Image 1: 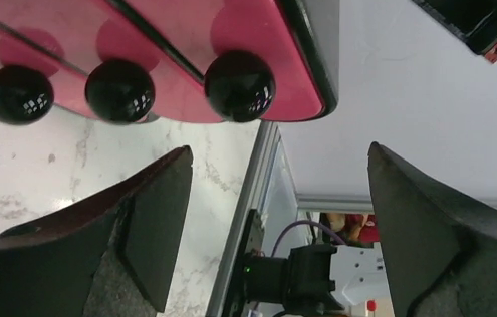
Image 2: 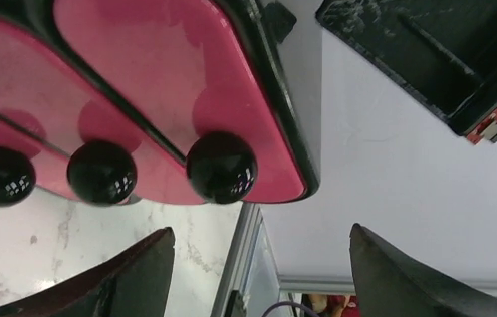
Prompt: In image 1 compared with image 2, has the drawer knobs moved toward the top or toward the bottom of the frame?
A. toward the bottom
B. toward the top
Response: B. toward the top

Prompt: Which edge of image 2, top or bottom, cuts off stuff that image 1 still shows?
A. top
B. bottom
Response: B. bottom

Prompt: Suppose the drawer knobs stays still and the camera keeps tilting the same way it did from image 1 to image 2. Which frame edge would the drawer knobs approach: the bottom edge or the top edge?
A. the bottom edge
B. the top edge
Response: A. the bottom edge

